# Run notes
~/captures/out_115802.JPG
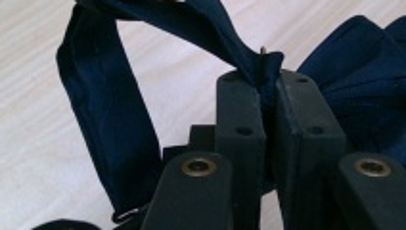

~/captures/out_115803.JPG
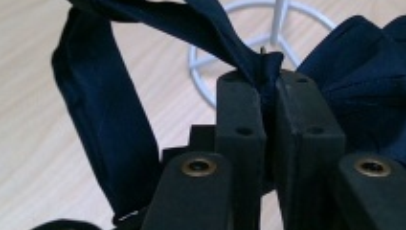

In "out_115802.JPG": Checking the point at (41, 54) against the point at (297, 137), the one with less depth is the point at (297, 137).
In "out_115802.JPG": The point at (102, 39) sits 123mm from the camera.
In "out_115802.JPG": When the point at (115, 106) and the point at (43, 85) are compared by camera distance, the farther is the point at (43, 85).
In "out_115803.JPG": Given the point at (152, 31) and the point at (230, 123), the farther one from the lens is the point at (152, 31).
